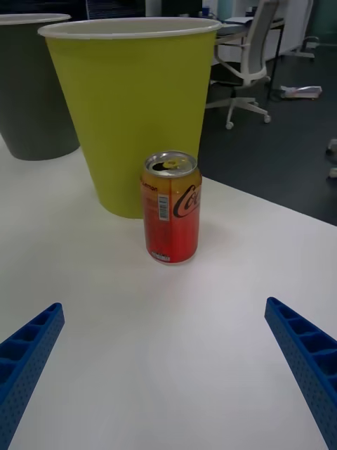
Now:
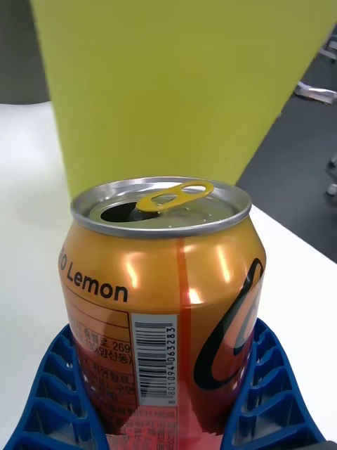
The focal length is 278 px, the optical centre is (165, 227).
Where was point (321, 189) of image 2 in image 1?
[323, 175]
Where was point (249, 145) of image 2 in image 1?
[189, 140]
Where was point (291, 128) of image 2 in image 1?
[283, 128]
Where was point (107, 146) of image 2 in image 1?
[114, 158]
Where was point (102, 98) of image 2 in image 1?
[107, 134]
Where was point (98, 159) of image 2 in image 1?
[111, 167]
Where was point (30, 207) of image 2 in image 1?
[78, 211]
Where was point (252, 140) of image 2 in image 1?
[189, 136]
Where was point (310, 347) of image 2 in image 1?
[260, 249]
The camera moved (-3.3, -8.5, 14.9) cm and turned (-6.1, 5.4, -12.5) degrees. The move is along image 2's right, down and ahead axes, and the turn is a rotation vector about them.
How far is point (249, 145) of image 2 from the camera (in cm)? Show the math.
In image 1: (189, 140)
Lens distortion: small
Without the rotation = (189, 140) rotated by (6.1, -5.4, 12.5) degrees = (185, 112)
Parallax in x = 185 - 249 = -64 px
Pixels from centre = 185 - 165 = 20 px
Depth = (focal length * move right - pixels from centre * move ahead) / parallax = (278 * (-3.3) - 20 * 14.9) / (-64) = (-917.4 - 298) / (-64) = -1215.4 / (-64) = 19.0 cm
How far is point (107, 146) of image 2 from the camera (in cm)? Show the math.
In image 1: (114, 158)
Lens distortion: small
Without the rotation = (114, 158) rotated by (6.1, -5.4, 12.5) degrees = (105, 111)
Parallax in y = 111 - 146 = -35 px
Pixels from centre = 111 - 227 = -116 px
Depth = (focal length * move down - pixels from centre * move ahead) / parallax = (278 * (-8.5) - (-116) * 14.9) / (-35) = (-2363 - (-1728.4)) / (-35) = -634.6 / (-35) = 18.1 cm
